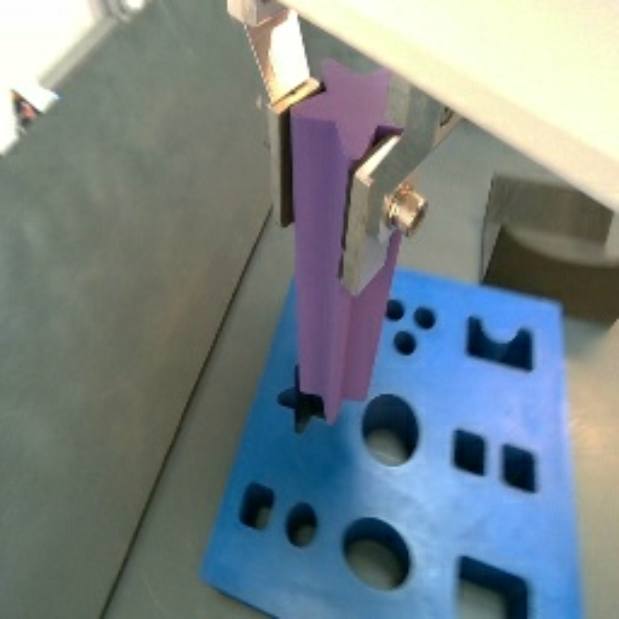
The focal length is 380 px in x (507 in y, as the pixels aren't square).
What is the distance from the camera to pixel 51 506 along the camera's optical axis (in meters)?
0.28

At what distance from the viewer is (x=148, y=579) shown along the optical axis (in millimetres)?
300

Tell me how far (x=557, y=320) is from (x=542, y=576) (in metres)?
0.15

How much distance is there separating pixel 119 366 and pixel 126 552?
11.5 cm

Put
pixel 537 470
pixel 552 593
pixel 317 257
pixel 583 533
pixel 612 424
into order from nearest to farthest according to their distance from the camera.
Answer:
pixel 317 257 < pixel 552 593 < pixel 537 470 < pixel 583 533 < pixel 612 424

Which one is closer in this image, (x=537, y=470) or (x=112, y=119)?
(x=537, y=470)

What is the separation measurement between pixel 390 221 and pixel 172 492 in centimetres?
28.9

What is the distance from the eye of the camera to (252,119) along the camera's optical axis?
481 mm

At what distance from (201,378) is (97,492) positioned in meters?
0.12

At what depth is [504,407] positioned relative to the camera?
11.11 inches

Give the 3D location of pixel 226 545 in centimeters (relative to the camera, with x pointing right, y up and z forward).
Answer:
(-5.2, -12.0, 25.8)

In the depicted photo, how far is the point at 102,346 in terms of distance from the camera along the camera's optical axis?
12.47 inches

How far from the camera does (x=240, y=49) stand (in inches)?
19.12

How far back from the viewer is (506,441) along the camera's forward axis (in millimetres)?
271

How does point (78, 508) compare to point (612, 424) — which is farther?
point (612, 424)

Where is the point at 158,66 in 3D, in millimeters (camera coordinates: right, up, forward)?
(-152, 195, 396)

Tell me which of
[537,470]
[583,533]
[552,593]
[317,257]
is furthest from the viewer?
[583,533]

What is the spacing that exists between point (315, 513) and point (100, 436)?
0.18 m

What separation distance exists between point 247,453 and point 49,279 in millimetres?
188

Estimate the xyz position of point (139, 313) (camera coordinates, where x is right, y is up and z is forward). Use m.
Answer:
(-0.148, -0.001, 0.343)

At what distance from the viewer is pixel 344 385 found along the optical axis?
0.22 m

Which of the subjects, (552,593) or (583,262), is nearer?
(552,593)

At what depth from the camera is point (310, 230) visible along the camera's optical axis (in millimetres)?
155
